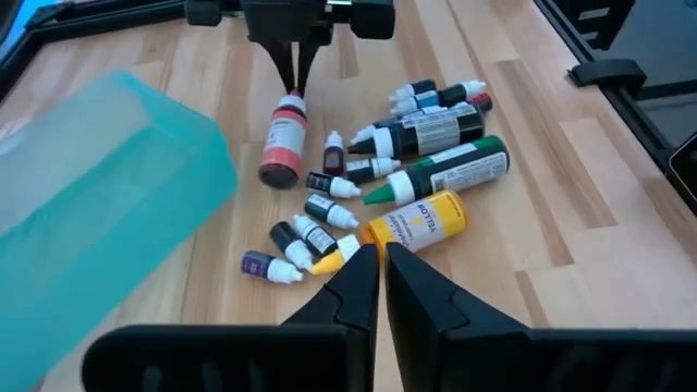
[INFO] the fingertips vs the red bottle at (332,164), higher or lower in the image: lower
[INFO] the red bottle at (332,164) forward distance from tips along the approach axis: 20.7 cm
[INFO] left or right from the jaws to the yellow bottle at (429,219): right
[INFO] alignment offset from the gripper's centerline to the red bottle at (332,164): left 2.7 cm / down 2.3 cm
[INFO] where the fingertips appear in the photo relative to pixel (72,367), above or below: above
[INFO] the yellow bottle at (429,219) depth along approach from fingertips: 13.6 cm
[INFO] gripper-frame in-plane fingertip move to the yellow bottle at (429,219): right 4.6 cm / down 4.5 cm
